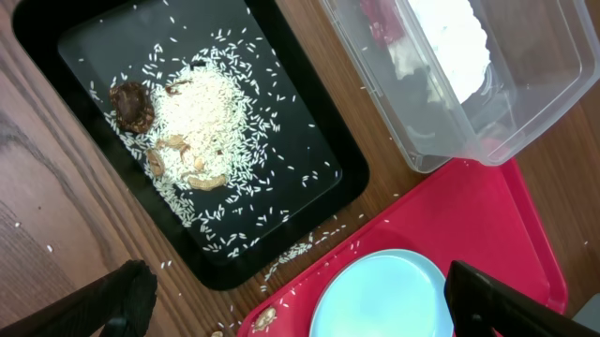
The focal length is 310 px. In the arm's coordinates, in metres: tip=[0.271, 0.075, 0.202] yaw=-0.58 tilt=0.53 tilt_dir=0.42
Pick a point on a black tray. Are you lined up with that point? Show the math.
Black tray: at (73, 34)
Spot straight below the gripper: (233, 199)
Offset right in the picture ≈ -0.135 m
Offset up in the picture ≈ 0.144 m
Picture right, in the arm's axes = (cos(yaw), sin(yaw)) = (cos(-0.58), sin(-0.58)) = (0.836, -0.548)
Picture up, in the arm's axes = (-sin(yaw), cos(yaw)) = (0.548, 0.836)
Move = offset right × picture right + offset up × picture up = -0.135 × (0.836, -0.548) + 0.144 × (0.548, 0.836) = (-0.034, 0.194) m
New position = tip + move = (0.271, 0.075) + (-0.034, 0.194) = (0.237, 0.269) m
Distance to move = √((-0.034)² + 0.194²) = 0.197 m
Lined up (within 0.02 m)? 0.197 ≥ 0.02, so no
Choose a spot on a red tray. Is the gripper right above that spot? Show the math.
Red tray: at (465, 219)
Spot straight below the gripper: (233, 199)
Offset right in the picture ≈ 0.290 m
Offset up in the picture ≈ -0.032 m
Picture right, in the arm's axes = (cos(yaw), sin(yaw)) = (cos(-0.58), sin(-0.58)) = (0.836, -0.548)
Picture up, in the arm's axes = (-sin(yaw), cos(yaw)) = (0.548, 0.836)
Move = offset right × picture right + offset up × picture up = 0.290 × (0.836, -0.548) + (-0.032) × (0.548, 0.836) = (0.225, -0.186) m
New position = tip + move = (0.271, 0.075) + (0.225, -0.186) = (0.496, -0.111) m
Distance to move = √(0.225² + (-0.186)²) = 0.292 m
Lined up (within 0.02 m)? 0.292 ≥ 0.02, so no
